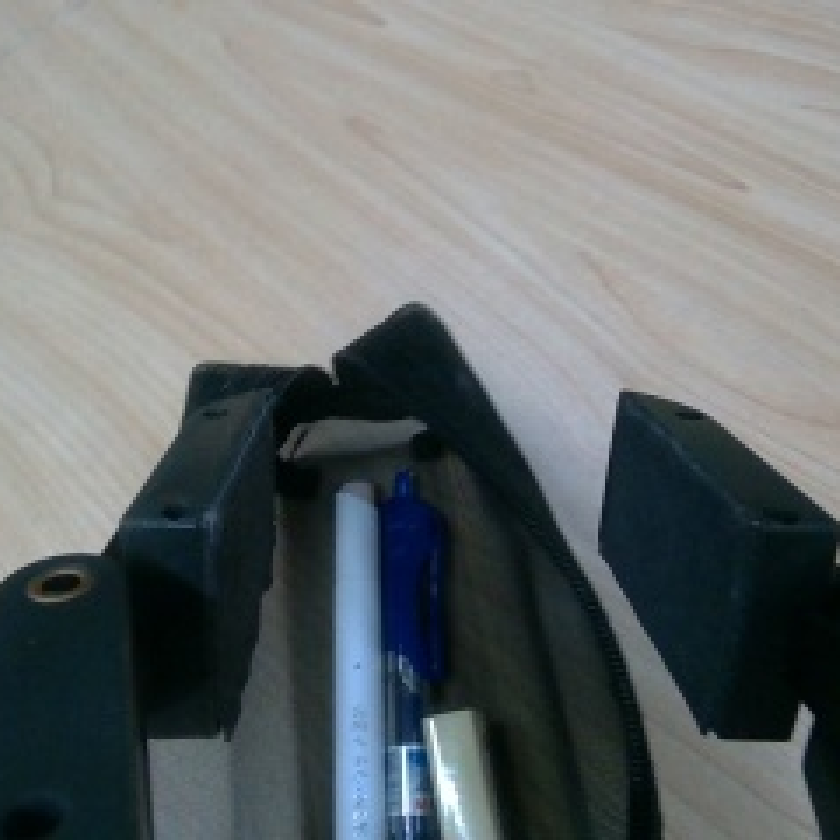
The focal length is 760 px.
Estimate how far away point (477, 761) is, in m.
0.166
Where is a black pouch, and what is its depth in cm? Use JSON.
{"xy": [554, 642], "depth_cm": 19.8}
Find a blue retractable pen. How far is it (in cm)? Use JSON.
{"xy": [411, 519], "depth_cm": 21.4}
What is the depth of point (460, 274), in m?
0.264
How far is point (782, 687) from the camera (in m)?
0.076
